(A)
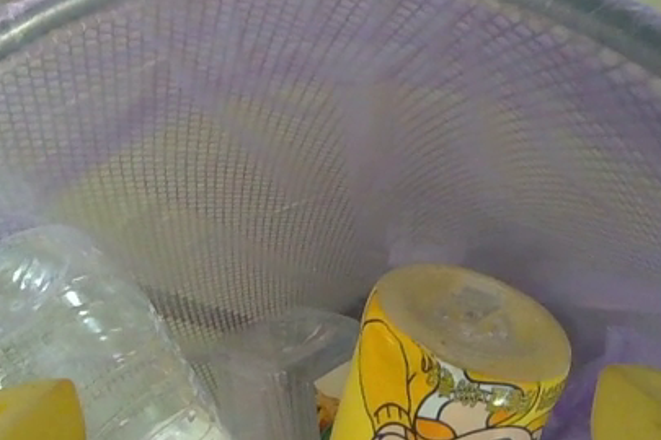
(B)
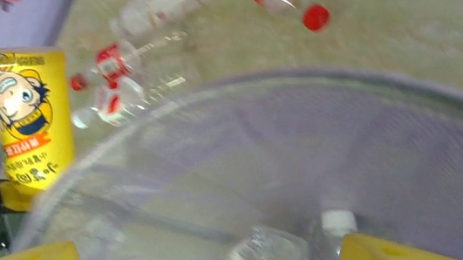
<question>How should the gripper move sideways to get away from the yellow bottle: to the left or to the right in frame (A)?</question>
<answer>Left.</answer>
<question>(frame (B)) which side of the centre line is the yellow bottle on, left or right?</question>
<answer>Left.</answer>
